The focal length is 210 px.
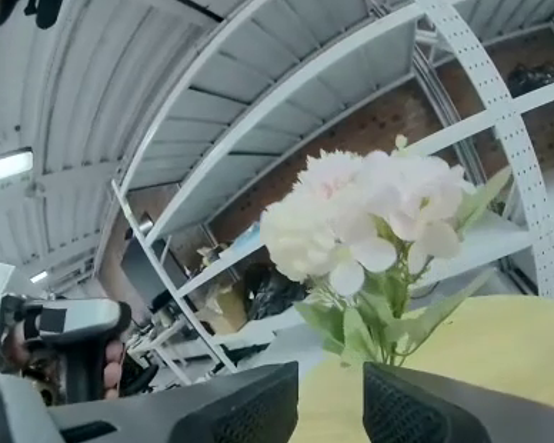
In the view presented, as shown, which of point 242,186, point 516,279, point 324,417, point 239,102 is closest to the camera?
point 324,417

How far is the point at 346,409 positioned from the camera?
0.779 feet

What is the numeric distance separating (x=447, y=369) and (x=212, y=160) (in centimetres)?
106.0

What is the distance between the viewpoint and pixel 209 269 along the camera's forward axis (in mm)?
1233

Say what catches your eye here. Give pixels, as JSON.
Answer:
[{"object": "flowers", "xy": [367, 222]}]

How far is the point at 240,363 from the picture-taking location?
6.837ft

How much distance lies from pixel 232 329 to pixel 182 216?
78.7 cm

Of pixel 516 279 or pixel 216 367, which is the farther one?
pixel 216 367

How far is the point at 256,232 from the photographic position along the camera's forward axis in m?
1.088

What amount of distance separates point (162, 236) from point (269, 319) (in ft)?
3.238

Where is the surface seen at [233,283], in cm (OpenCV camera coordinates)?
(-28.9, 39.0, 137.2)

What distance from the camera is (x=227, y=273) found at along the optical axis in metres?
1.956

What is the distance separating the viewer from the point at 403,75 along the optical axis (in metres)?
0.972

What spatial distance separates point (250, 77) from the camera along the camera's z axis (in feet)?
4.027

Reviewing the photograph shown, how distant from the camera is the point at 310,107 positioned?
102.4 centimetres

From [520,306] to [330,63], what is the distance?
828 millimetres

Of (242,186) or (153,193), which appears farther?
(153,193)

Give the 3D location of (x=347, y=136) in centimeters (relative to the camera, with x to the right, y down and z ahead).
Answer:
(41.8, -54.3, 128.8)
